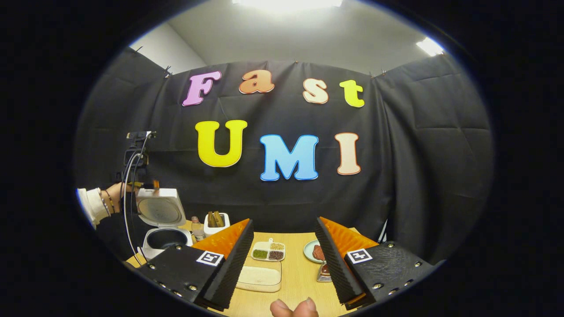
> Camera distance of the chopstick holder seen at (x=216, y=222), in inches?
21.0 in, roughly.
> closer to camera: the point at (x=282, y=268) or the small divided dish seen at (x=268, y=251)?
Pretty sure it's the point at (x=282, y=268).
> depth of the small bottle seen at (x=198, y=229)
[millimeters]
It's 464 mm away.
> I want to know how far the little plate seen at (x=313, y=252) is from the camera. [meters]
Maybe 0.520 m.
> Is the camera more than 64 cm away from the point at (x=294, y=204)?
yes
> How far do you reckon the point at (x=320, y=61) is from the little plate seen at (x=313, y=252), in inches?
Roughly 64.3 in in a straight line.
